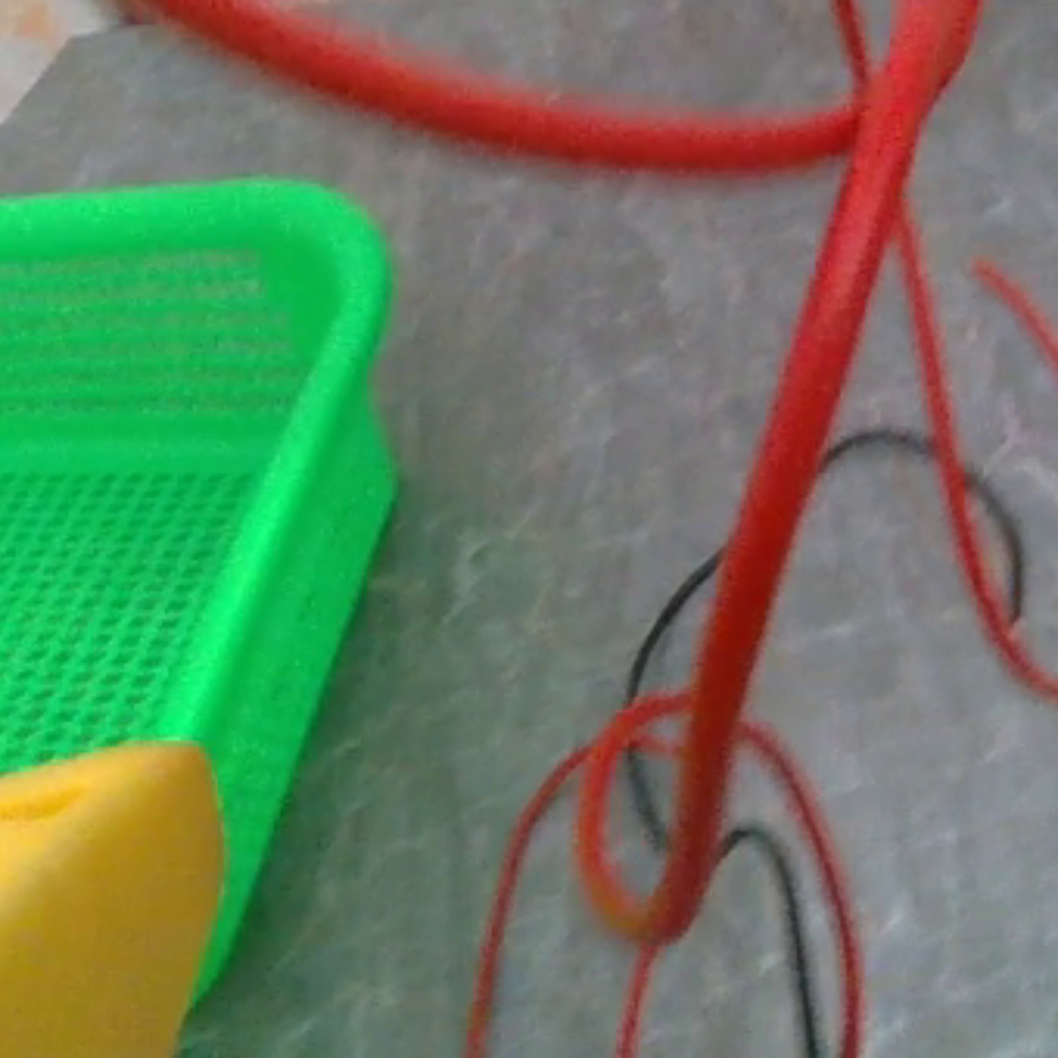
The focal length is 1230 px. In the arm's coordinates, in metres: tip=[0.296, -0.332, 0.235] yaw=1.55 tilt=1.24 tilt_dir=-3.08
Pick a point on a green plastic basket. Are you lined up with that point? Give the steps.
Green plastic basket: pixel (32, 480)
Where the gripper would land if lowered vertically: below the picture
Gap right in the picture ≈ -0.298 m
Gap up in the picture ≈ 0.245 m
Picture right, in the arm's axes = (cos(yaw), sin(yaw)) = (cos(1.55), sin(1.55)) = (0.021, 1.000)
Picture up, in the arm's axes = (-sin(yaw), cos(yaw)) = (-1.000, 0.021)
Move = gap right × picture right + gap up × picture up = -0.298 × (0.021, 1.000) + 0.245 × (-1.000, 0.021) = (-0.251, -0.293) m
Target = tip + move = (0.296, -0.332) + (-0.251, -0.293) = (0.045, -0.625) m
Length of the move = √((-0.251)² + (-0.293)²) = 0.386 m
Lined up (within 0.02 m)? 0.386 ≥ 0.02, so no
